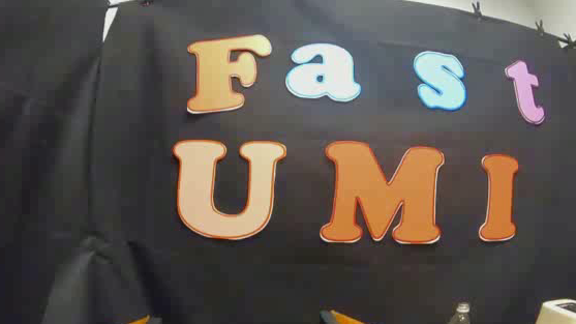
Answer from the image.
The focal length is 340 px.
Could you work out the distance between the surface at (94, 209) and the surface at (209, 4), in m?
about 0.936 m
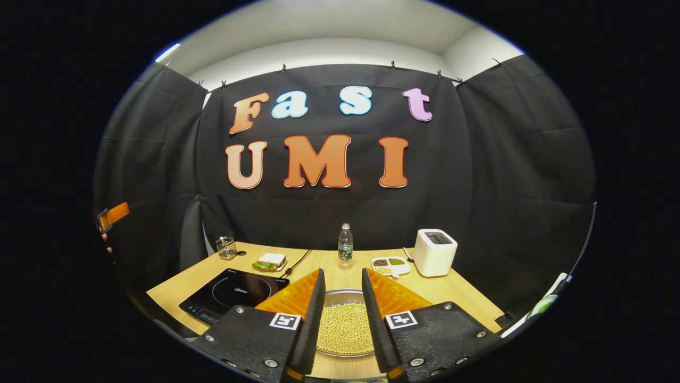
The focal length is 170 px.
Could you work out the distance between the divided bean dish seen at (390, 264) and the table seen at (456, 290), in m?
about 0.299 m
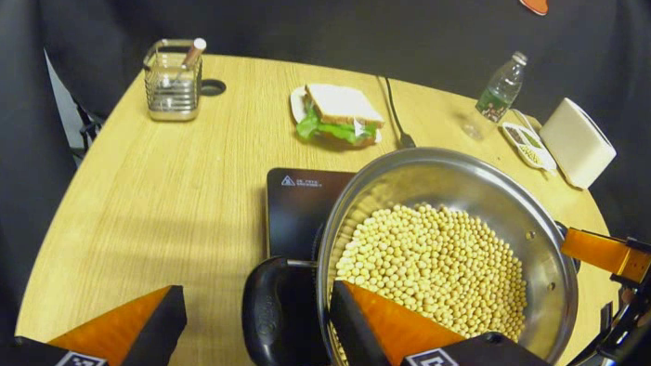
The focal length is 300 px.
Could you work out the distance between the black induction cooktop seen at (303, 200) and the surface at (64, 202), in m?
about 0.270 m
